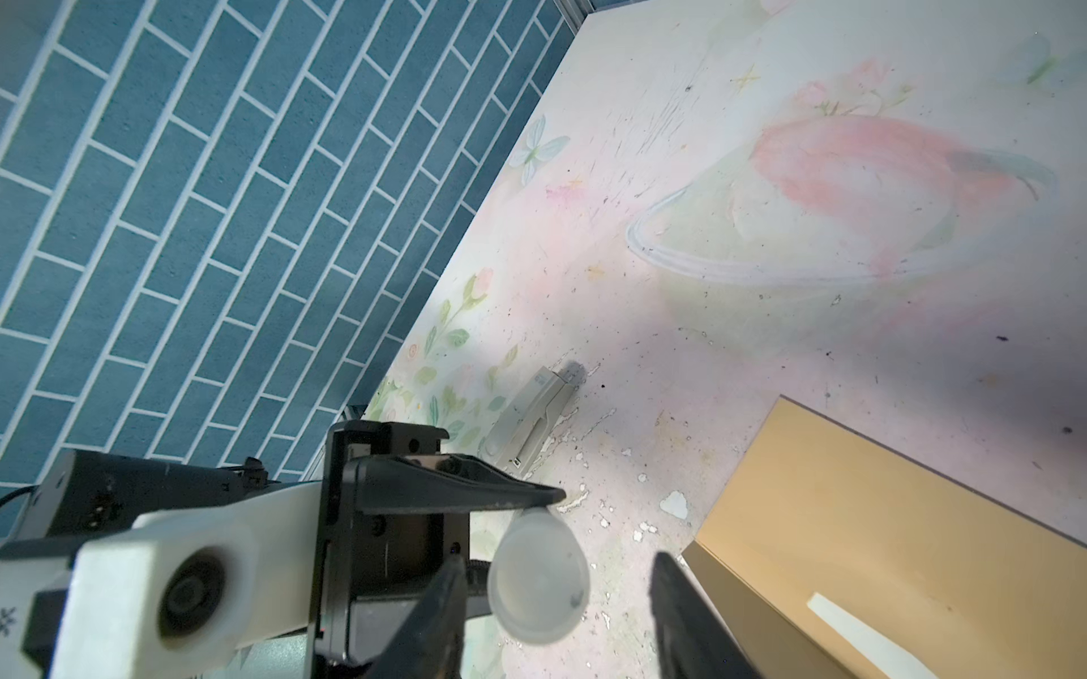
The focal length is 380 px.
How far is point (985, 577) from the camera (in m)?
0.186
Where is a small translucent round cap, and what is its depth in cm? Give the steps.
Pixel: (538, 578)
Endpoints: (494, 556), (587, 600)
Size in the image = √((587 − 494)² + (600 − 556)²) = 103 px
Physical size ≈ 3.4 cm
Depth = focal length × physical size / size in the image = 380 × 3.4 / 103 = 12.5 cm
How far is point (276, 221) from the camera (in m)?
0.515
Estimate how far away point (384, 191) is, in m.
0.575
